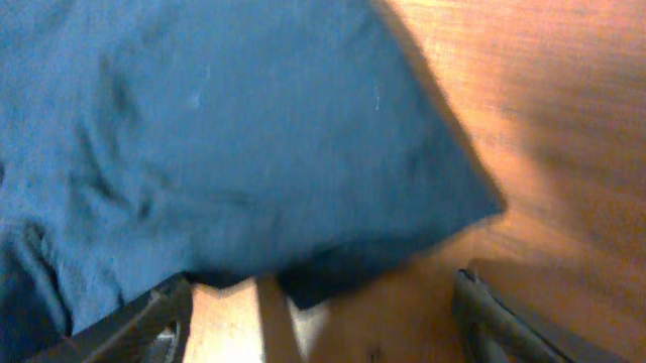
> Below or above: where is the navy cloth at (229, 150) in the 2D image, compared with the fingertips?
above
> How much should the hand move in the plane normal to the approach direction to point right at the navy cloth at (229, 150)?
left: 3.7cm, then up: 2.7cm
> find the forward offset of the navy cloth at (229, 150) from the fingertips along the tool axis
5.3cm
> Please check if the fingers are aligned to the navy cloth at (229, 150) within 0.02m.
nope
